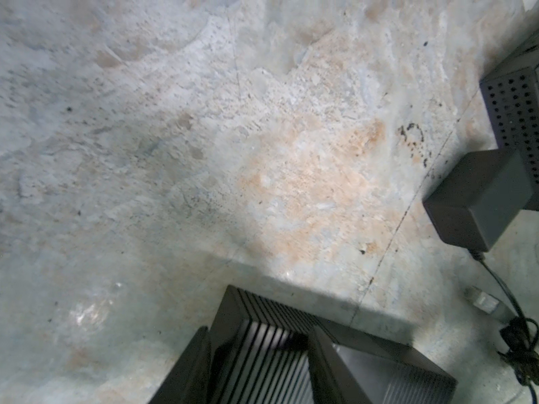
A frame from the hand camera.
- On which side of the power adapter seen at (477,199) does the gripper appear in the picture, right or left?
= left
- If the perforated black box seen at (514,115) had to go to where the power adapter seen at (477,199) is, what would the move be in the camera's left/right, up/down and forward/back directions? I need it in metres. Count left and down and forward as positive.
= [0.045, 0.051, -0.022]
